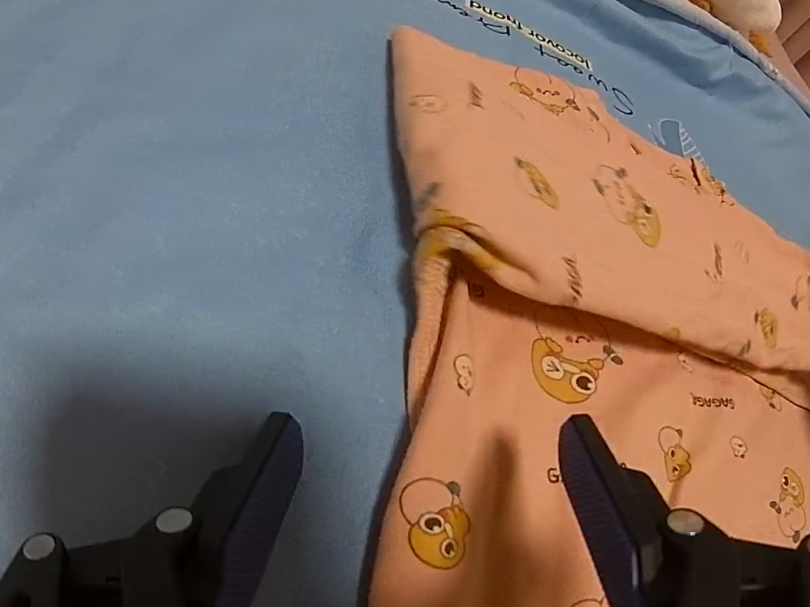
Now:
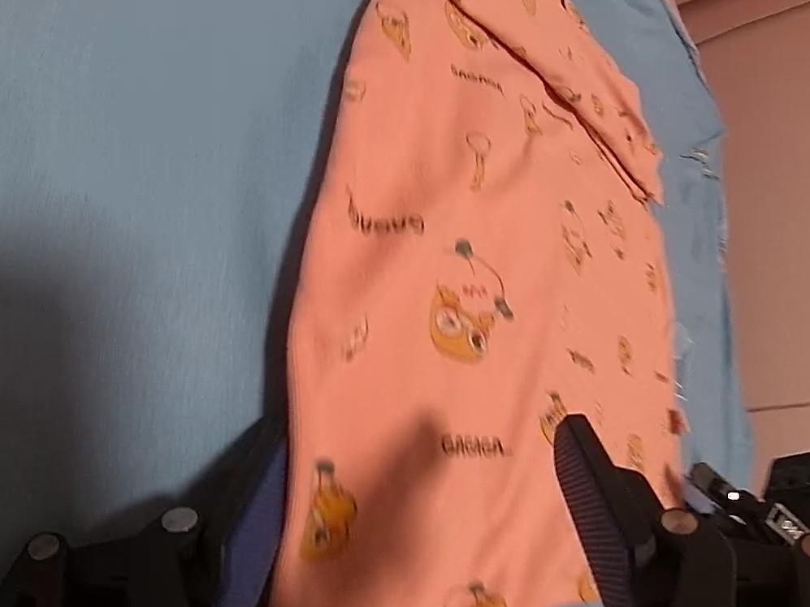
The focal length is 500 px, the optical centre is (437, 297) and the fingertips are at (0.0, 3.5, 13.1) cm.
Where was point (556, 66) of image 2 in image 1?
[708, 319]
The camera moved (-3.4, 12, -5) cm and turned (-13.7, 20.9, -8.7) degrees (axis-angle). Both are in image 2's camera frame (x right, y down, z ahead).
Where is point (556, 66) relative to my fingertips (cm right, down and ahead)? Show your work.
In image 1: (708, 319)
Lens distortion: too large to triangulate
Estimated depth: about 30.0 cm
Right of the camera: about 7.9 cm
Down from the camera: about -15.4 cm
Offset = (right, down, depth) - fingertips = (7.9, -15.4, 30.0) - (0.0, 3.5, 13.1) = (7.9, -18.9, 16.9) cm
Would the fingertips close on that exact spot? no
